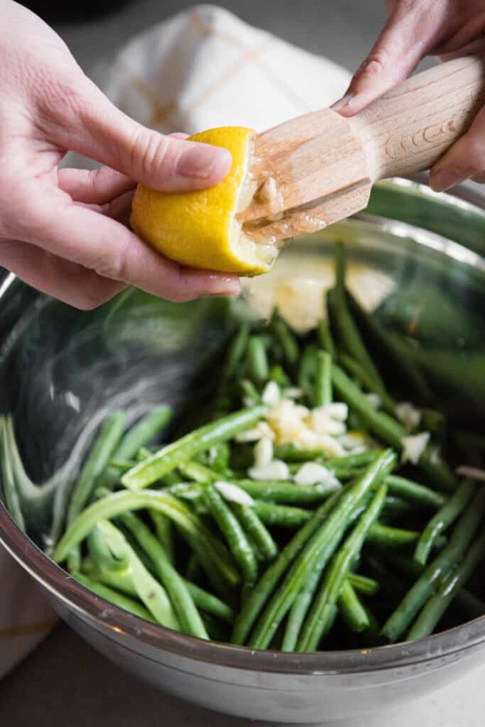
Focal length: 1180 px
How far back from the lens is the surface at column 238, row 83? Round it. 70 centimeters
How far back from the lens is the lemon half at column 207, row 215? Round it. 42 centimeters
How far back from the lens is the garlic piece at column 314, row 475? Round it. 57 centimeters
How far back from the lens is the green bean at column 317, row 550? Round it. 52 centimeters
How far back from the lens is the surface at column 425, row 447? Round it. 60 centimeters
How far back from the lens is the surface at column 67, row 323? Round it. 58 centimeters
